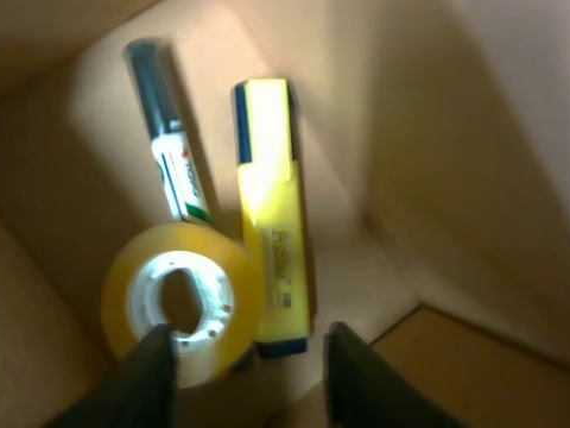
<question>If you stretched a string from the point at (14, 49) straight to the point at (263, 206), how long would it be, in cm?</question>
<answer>10.3 cm</answer>
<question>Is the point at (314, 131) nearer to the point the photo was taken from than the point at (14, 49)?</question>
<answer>no</answer>
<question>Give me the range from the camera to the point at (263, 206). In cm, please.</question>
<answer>15.7 cm</answer>
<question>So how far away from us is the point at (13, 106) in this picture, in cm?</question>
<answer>14.3 cm</answer>
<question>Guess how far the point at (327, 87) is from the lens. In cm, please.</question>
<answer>14.2 cm</answer>
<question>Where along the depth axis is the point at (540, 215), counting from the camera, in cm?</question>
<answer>9.9 cm</answer>
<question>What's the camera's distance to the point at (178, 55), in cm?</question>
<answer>15.9 cm</answer>
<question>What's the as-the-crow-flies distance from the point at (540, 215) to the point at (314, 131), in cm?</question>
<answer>9.7 cm</answer>
